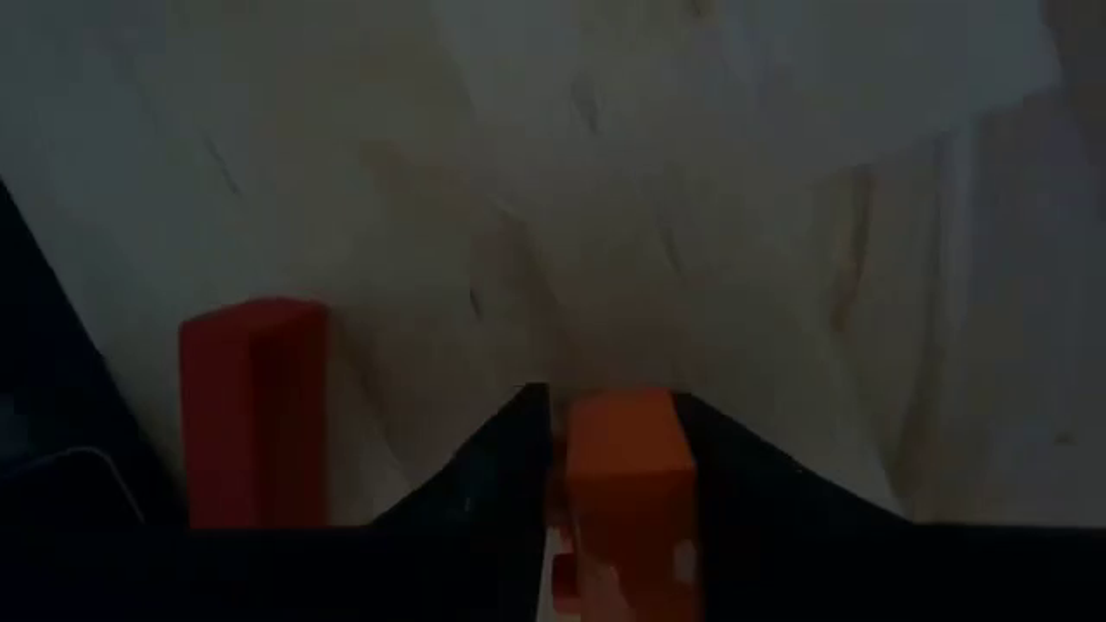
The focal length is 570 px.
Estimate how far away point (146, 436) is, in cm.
12.6
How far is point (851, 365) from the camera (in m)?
0.100
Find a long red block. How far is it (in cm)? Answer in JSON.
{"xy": [251, 344], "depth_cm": 9.3}
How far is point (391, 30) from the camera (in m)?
0.100
